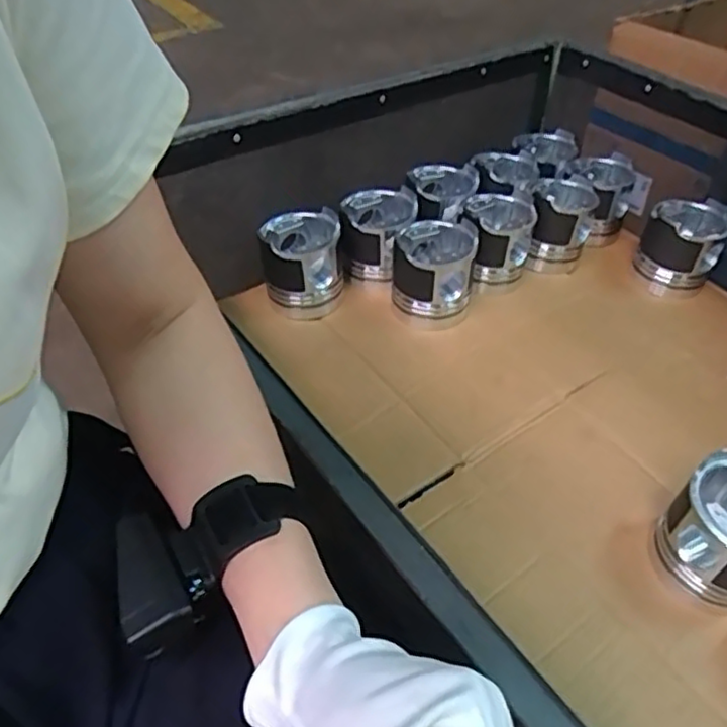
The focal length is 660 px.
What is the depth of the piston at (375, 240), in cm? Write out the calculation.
Edges: (378, 188), (378, 281)
Physical span ≈ 12.2 cm
Span in the image = 281 - 188 = 93 px
Depth = focal length * physical span / span in the image = 660 * 12.2 / 93 = 86.6 cm
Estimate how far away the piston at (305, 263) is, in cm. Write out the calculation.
Edges: (300, 211), (300, 319)
Physical span ≈ 13.6 cm
Span in the image = 319 - 211 = 108 px
Depth = focal length * physical span / span in the image = 660 * 13.6 / 108 = 83.1 cm
